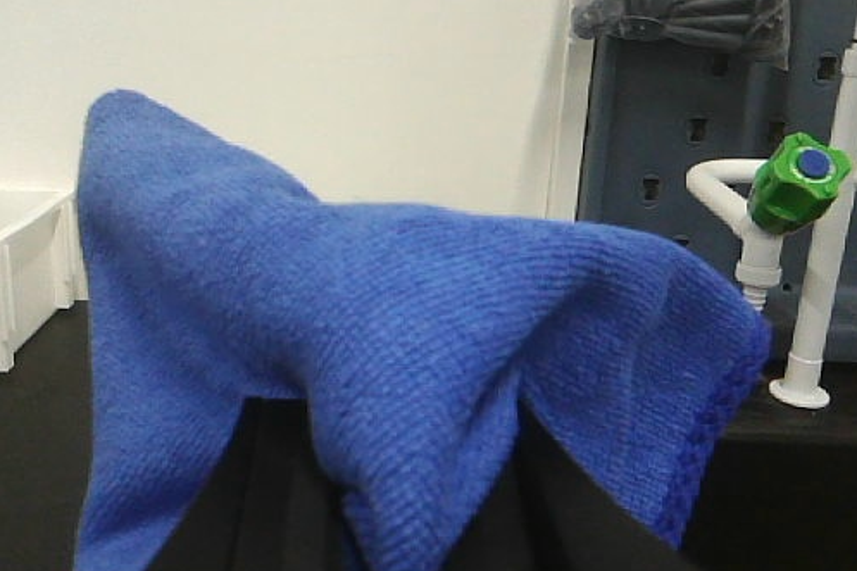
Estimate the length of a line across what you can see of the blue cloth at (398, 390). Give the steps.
Real size: about 9.8 cm
Endpoints: (93, 378), (737, 405)
Apparent size = sqrt((737 - 93)^2 + (405 - 378)^2) = 645 px
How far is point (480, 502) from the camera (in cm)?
9.0
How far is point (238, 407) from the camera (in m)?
0.117
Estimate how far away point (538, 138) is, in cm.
81.4
